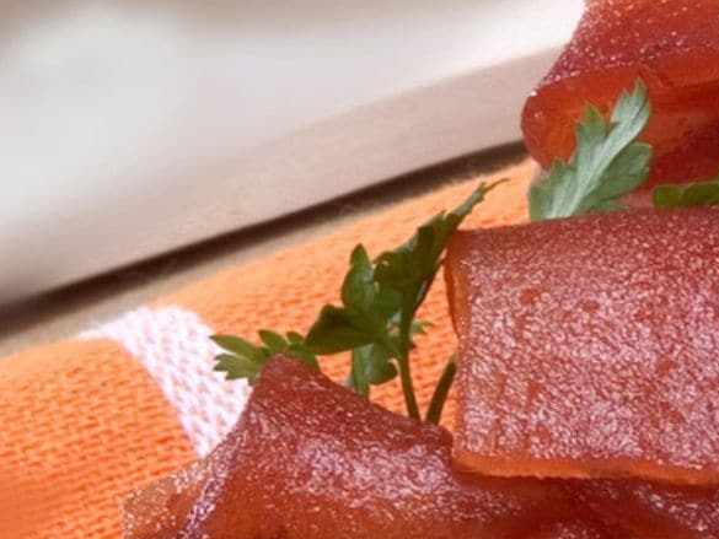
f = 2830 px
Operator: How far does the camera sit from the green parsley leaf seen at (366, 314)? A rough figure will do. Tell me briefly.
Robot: Roughly 216 millimetres.
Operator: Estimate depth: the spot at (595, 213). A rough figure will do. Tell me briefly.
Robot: Somewhere near 214 millimetres.
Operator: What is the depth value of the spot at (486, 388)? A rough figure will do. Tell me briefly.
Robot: Depth: 201 millimetres.
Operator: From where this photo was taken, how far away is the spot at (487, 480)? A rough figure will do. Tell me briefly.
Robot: Estimated at 202 millimetres.
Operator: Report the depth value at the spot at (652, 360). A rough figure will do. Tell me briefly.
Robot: 201 millimetres, roughly.
